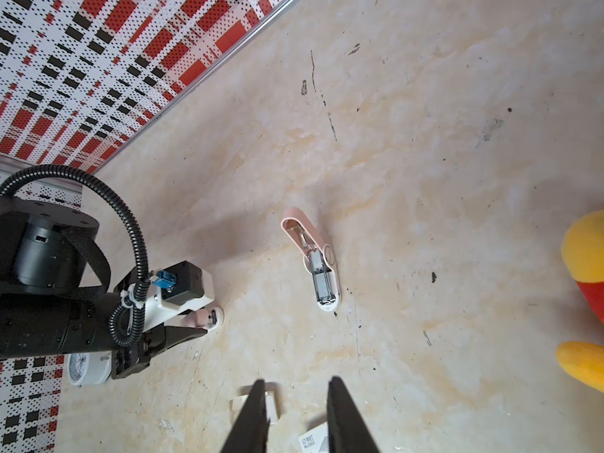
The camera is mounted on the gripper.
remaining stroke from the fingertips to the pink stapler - 8.1 inches
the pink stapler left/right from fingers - right by 0.9 inches
